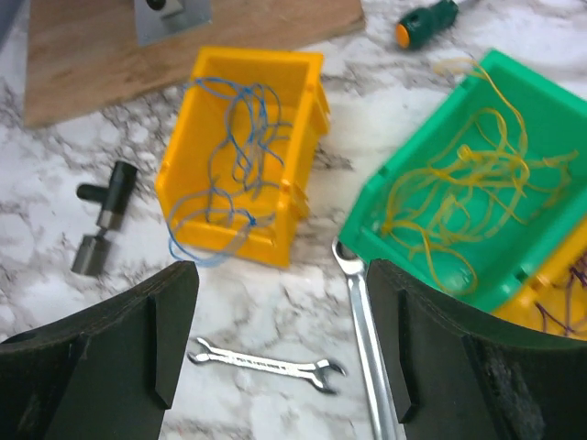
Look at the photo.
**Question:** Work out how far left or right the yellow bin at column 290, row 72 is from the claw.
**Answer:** right by 0.3 cm

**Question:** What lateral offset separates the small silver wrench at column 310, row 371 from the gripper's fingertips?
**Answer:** right by 1.9 cm

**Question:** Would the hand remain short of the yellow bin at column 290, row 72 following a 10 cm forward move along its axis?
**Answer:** yes

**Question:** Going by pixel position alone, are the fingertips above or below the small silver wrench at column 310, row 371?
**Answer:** above

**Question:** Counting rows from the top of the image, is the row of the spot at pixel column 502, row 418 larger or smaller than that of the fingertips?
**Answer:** larger

